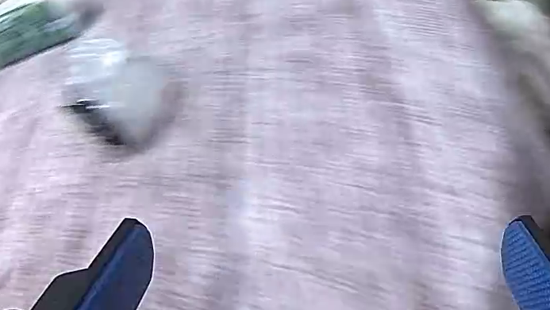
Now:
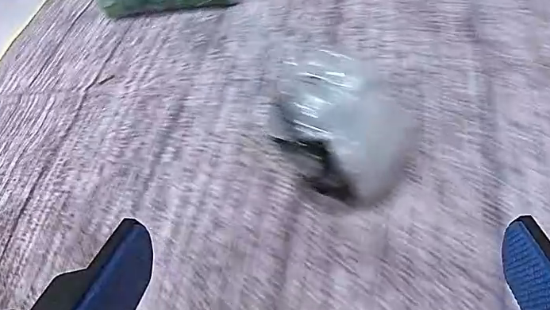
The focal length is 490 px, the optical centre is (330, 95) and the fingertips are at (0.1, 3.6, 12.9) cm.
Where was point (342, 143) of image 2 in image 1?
[102, 102]
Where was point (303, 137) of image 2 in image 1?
[72, 104]
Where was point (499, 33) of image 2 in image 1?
[256, 8]
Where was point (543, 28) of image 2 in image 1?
out of view
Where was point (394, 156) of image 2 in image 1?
[149, 107]
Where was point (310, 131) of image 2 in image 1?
[75, 98]
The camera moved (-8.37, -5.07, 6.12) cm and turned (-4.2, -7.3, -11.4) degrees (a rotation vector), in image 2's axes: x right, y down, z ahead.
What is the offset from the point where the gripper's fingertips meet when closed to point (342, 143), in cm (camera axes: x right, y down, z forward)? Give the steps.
Same point in image 1: (102, 102)
Lens distortion: too large to triangulate
Depth by eye ≈ 17.5 cm
Right of the camera = (x - centre x) · depth / focal length = (342 - 330) · 17.5 / 490 = 0.4 cm
Down from the camera = (y - centre y) · depth / focal length = (143 - 95) · 17.5 / 490 = 1.7 cm
From the fingertips = (right, down, depth) - fingertips = (0.4, 1.7, 17.5) - (0.1, 3.6, 12.9) = (0.3, -1.9, 4.6) cm
Between the fingers? no
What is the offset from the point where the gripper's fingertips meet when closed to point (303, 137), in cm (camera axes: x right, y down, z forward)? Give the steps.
Same point in image 1: (72, 104)
Lens distortion: too large to triangulate
Depth by eye ≈ 17.5 cm
Right of the camera = (x - centre x) · depth / focal length = (303 - 330) · 17.5 / 490 = -1.0 cm
Down from the camera = (y - centre y) · depth / focal length = (137 - 95) · 17.5 / 490 = 1.5 cm
From the fingertips = (right, down, depth) - fingertips = (-1.0, 1.5, 17.5) - (0.1, 3.6, 12.9) = (-1.1, -2.1, 4.6) cm
Between the fingers? no
